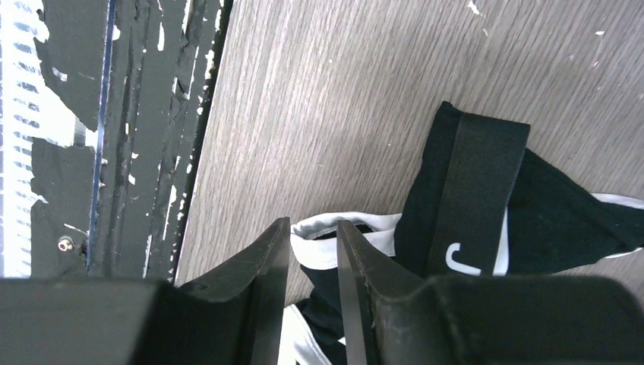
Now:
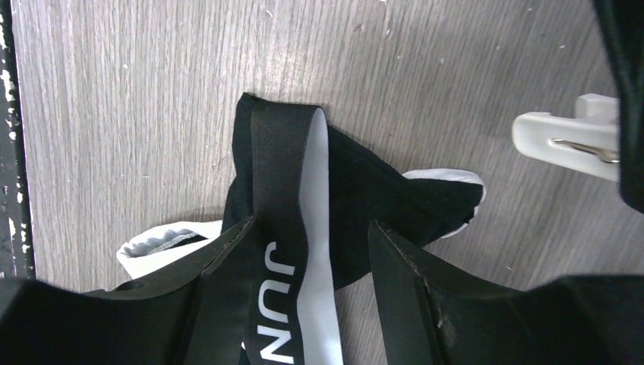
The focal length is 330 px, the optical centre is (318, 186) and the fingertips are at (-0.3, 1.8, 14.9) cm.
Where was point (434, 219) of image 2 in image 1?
[614, 240]
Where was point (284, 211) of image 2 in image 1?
[479, 215]
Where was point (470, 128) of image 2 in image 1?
out of view
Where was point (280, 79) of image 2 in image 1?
[478, 93]
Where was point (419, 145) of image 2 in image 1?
[594, 170]
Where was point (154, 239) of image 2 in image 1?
[321, 224]
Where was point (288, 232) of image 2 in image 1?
[477, 237]
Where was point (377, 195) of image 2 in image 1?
[552, 211]
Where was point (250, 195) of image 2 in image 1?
[438, 197]
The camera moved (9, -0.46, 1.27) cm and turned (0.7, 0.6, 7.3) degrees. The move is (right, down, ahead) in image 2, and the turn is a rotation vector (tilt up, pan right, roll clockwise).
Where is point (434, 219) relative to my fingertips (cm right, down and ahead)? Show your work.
Match in image 1: (614, 240)
Lens distortion: small
Without the rotation = (614, 240) rotated by (-0.7, -0.6, -7.3) degrees = (613, 206)
Parallax in x = 613 - 434 = 179 px
Pixels from centre = 613 - 318 = 295 px
Depth = (focal length · move right - pixels from centre · move ahead) / parallax = (330 · 9 - 295 · 1.27) / 179 = (2970 - 374.65) / 179 = 2595.35 / 179 = 14.5 cm
Right of the camera = (x - centre x) · depth / focal length = (434 - 318) · 14.5 / 330 = 5.1 cm
Down from the camera = (y - centre y) · depth / focal length = (219 - 186) · 14.5 / 330 = 1.4 cm
From the fingertips = (right, down, depth) - fingertips = (5.1, 1.4, 14.5) - (-0.3, 1.8, 14.9) = (5.4, -0.4, -0.4) cm
Between the fingers? no
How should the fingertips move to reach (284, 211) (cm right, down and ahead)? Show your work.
Match in image 1: (479, 215)
Lens distortion: small
Without the rotation = (479, 215) rotated by (-0.7, -0.6, -7.3) degrees = (477, 199)
Parallax in x = 477 - 284 = 193 px
Pixels from centre = 477 - 318 = 159 px
Depth = (focal length · move right - pixels from centre · move ahead) / parallax = (330 · 9 - 159 · 1.27) / 193 = (2970 - 201.93) / 193 = 2768.07 / 193 = 14.3 cm
Right of the camera = (x - centre x) · depth / focal length = (284 - 318) · 14.3 / 330 = -1.5 cm
Down from the camera = (y - centre y) · depth / focal length = (211 - 186) · 14.3 / 330 = 1.1 cm
From the fingertips = (right, down, depth) - fingertips = (-1.5, 1.1, 14.3) - (-0.3, 1.8, 14.9) = (-1.2, -0.7, -0.6) cm
Between the fingers? yes
